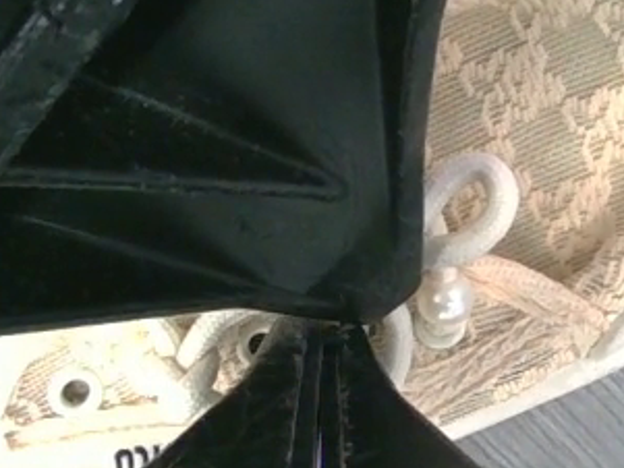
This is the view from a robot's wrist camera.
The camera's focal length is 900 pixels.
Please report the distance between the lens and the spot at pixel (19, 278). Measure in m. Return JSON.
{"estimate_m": 0.10}
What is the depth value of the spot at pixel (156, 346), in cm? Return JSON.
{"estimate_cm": 14}
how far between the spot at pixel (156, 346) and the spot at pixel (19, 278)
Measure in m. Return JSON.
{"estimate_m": 0.05}
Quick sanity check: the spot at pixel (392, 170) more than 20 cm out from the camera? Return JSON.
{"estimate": false}
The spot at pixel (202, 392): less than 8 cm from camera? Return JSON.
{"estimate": false}
